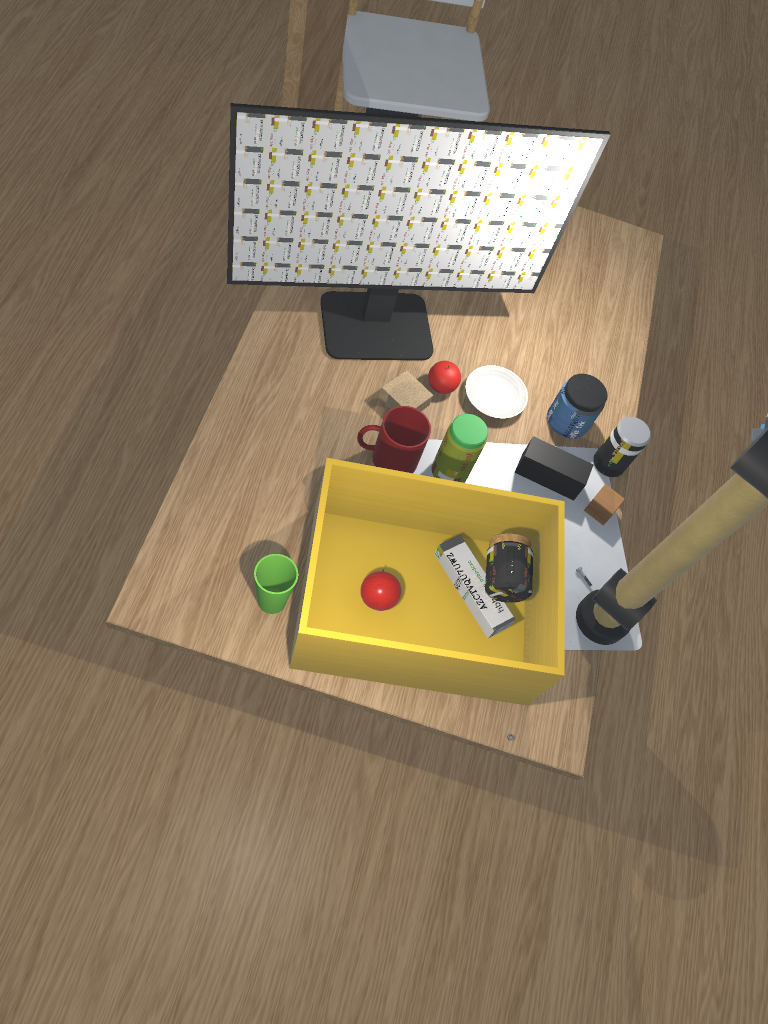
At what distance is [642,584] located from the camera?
1303 millimetres

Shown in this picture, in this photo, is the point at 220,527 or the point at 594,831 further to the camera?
the point at 594,831

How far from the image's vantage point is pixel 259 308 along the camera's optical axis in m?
1.694

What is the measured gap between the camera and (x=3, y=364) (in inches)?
92.39

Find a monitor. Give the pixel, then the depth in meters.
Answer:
[396,213], 1.454 meters

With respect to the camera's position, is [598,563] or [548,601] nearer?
[548,601]

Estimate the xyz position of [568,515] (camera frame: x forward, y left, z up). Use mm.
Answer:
(1593, -348, -7)

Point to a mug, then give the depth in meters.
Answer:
[403, 432], 1.576 meters

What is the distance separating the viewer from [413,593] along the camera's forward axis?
4.785 ft

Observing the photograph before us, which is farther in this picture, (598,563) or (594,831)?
(594,831)

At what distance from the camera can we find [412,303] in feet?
5.769

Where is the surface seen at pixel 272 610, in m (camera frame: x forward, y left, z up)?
(1.381, 0.182, -0.161)

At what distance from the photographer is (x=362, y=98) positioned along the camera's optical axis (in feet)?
7.996

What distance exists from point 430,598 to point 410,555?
0.283 ft

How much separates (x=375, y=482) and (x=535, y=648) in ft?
1.239

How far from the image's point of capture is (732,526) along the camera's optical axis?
109.5 centimetres

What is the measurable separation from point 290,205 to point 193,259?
1.337 meters

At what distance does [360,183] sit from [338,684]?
0.819 m

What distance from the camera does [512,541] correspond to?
55.49 inches
